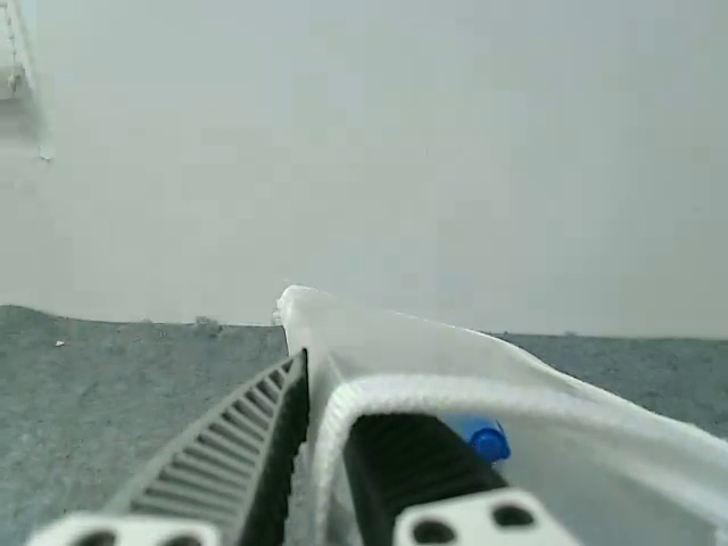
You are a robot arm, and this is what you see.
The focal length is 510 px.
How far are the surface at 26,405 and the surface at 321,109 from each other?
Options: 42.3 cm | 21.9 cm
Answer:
42.3 cm
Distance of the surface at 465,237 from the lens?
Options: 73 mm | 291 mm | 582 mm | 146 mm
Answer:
582 mm
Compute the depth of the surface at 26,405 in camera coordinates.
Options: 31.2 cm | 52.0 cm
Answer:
52.0 cm
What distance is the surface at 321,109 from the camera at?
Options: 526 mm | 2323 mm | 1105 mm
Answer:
526 mm
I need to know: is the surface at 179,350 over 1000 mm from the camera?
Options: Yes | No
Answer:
No
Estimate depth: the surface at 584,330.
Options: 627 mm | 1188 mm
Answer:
627 mm
